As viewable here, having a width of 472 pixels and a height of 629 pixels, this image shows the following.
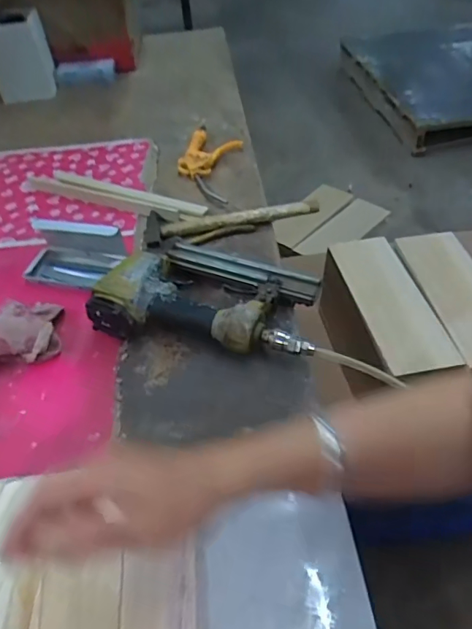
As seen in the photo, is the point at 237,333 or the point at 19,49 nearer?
the point at 237,333

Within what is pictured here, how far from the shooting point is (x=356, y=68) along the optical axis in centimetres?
245.1

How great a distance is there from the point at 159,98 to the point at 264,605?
1042 mm

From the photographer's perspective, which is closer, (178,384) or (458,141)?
(178,384)

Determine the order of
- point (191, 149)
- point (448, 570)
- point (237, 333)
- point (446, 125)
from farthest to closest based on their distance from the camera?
point (446, 125), point (448, 570), point (191, 149), point (237, 333)

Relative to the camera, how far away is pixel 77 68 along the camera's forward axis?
1.011 meters

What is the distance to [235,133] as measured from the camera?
2.966ft

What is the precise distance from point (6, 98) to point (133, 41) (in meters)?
0.310

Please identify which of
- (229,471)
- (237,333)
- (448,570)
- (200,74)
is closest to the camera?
(229,471)

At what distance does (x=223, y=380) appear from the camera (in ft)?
1.674

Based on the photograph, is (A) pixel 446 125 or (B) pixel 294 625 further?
(A) pixel 446 125

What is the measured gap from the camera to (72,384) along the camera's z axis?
1.752 feet

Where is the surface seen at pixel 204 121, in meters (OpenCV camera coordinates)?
(-0.060, -0.376, 0.935)

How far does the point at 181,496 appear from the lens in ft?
0.975

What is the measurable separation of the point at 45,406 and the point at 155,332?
14.4cm

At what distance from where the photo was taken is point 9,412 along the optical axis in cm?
51.1

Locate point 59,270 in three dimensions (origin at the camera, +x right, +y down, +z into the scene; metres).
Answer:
(-0.237, -0.059, 0.645)

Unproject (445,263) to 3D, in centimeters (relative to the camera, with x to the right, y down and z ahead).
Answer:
(34.4, -8.5, 79.0)

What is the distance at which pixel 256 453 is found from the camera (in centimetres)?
32.5

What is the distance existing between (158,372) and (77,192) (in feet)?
1.256

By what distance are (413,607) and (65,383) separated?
833 mm

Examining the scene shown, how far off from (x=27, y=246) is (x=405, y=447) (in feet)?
1.905

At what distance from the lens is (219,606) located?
1.173ft
